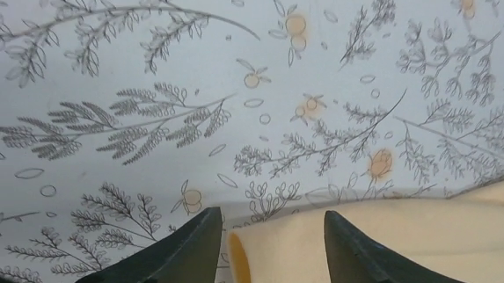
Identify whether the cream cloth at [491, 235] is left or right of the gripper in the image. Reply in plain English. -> I'd say right.
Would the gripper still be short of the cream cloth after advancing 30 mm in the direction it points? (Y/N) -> Y
